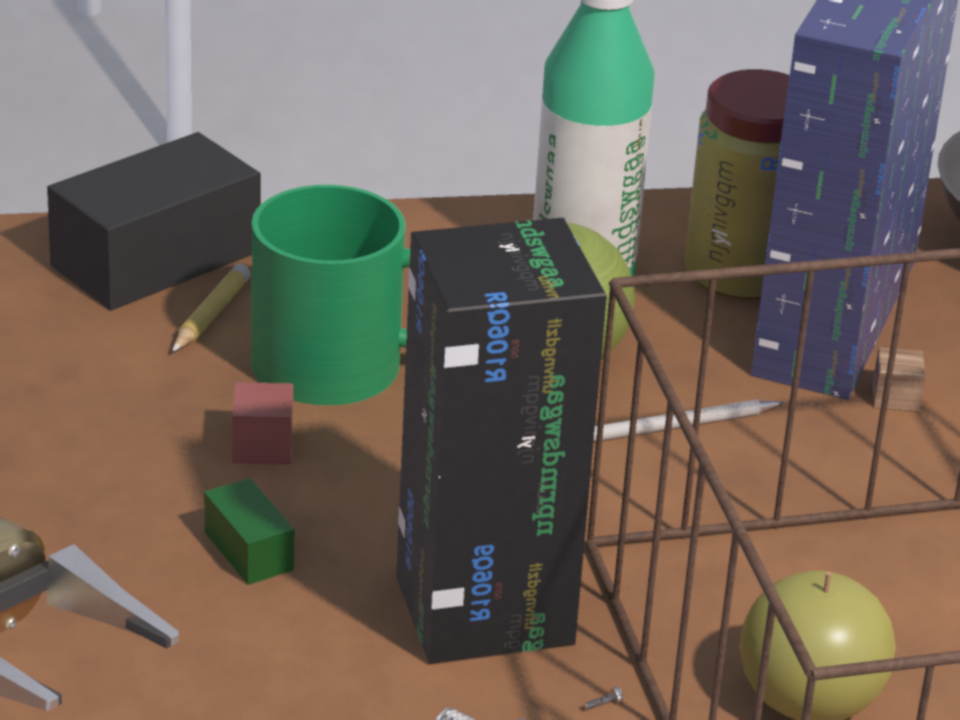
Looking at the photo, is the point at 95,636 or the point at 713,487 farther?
the point at 95,636

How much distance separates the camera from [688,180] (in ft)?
10.336

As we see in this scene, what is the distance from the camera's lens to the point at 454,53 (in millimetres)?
3381

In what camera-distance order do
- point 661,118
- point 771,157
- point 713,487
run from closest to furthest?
1. point 713,487
2. point 771,157
3. point 661,118

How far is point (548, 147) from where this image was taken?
148.4 centimetres

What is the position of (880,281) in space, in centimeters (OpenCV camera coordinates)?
(21.3, -4.2, 145.9)

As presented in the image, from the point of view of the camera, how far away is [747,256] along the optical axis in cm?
150.9

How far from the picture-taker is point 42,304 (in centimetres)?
149.2

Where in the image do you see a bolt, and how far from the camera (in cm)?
[612, 696], 124.0 cm

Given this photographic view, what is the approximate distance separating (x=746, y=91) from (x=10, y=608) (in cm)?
56.2

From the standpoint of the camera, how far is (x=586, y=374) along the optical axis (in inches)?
46.78

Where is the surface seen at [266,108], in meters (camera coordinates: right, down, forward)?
(-0.252, -0.297, 3.241)

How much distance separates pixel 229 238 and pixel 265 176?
159.4 centimetres

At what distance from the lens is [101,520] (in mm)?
1336

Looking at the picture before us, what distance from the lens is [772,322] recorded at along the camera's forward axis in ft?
4.744

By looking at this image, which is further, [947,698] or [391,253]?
[391,253]

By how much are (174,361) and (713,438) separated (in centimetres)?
28.7

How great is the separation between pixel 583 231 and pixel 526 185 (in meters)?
1.686
